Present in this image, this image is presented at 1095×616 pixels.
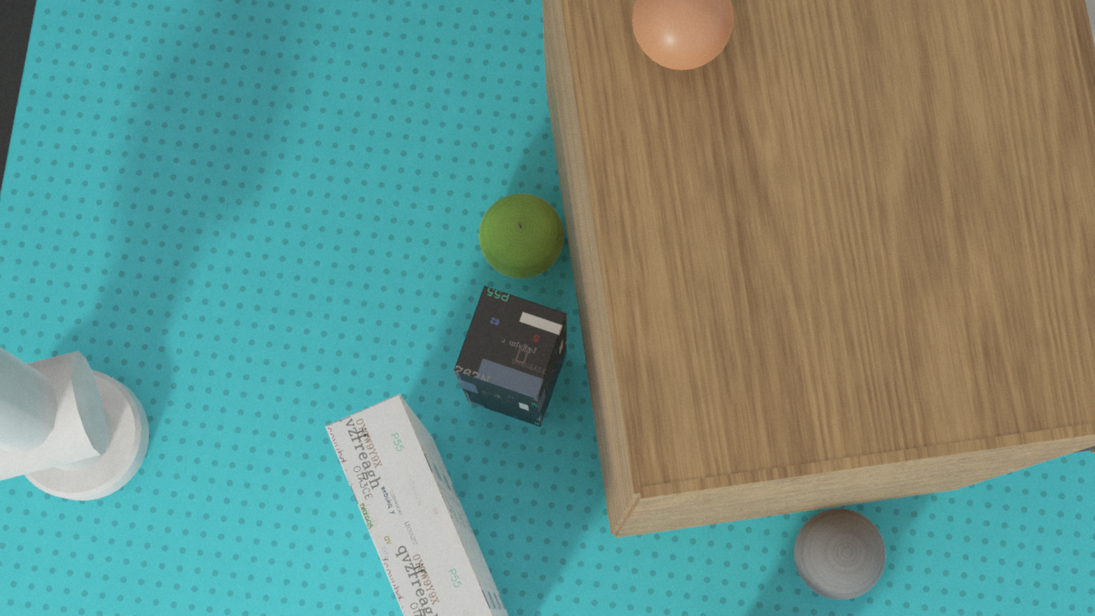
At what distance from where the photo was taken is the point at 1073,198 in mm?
963

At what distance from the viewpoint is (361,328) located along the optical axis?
57.37 inches

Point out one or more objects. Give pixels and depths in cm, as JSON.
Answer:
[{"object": "ball", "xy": [683, 30], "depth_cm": 92.9}]

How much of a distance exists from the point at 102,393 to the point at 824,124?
28.01 inches

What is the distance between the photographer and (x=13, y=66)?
2.439 metres

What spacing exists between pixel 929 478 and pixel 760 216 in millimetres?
305

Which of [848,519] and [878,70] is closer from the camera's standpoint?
[878,70]

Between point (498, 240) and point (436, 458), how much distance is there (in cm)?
19.5

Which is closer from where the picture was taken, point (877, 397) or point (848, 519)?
point (877, 397)

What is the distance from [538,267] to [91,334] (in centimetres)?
39.1

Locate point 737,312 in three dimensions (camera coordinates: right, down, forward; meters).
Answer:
(0.107, 0.003, 0.954)

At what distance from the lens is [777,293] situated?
0.956m

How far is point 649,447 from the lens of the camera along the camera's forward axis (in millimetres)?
941

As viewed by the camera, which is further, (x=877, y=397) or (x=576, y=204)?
(x=576, y=204)

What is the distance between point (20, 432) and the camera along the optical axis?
1.212m

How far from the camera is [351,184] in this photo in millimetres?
1480

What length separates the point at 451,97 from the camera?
4.897 feet

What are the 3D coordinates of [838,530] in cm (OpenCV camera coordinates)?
(23.2, 17.7, 135.4)
